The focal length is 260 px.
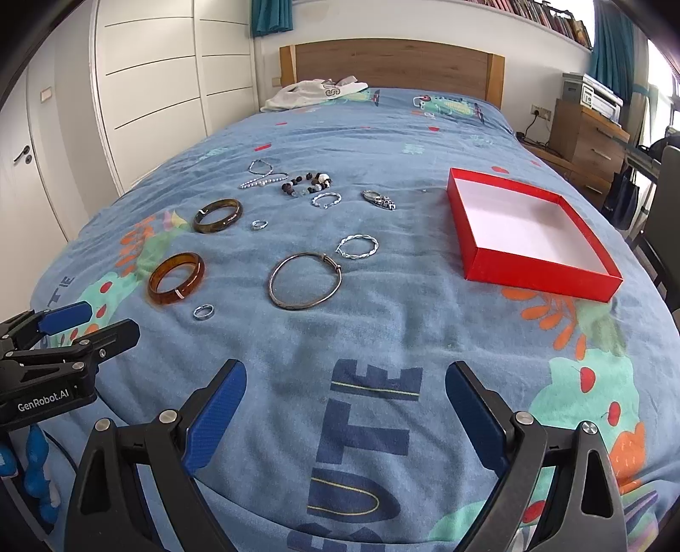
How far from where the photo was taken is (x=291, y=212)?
1.048 ft

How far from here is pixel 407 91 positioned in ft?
3.768

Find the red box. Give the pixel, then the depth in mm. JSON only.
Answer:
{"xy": [548, 271], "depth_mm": 189}

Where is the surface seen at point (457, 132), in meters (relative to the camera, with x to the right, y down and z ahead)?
(0.382, -0.538, 0.721)

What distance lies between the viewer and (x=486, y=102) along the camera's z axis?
1088 mm

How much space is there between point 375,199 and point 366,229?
71mm

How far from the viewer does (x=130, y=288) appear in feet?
0.808

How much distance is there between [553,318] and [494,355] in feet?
0.284

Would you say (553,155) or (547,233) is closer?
(547,233)

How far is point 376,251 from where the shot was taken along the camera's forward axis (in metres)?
0.255

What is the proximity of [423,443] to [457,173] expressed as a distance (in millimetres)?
349

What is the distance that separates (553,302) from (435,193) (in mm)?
220

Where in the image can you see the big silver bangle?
[305,281]

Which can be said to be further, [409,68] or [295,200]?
[409,68]

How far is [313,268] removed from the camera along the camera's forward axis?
24.8cm

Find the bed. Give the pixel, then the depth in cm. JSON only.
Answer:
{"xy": [382, 331], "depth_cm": 19.6}

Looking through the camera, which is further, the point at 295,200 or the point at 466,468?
the point at 295,200

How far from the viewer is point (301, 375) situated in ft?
0.578

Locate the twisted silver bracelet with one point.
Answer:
(358, 246)

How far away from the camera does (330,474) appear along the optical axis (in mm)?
132

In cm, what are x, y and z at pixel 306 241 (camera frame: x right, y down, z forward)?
(-4.3, -5.1, 27.4)
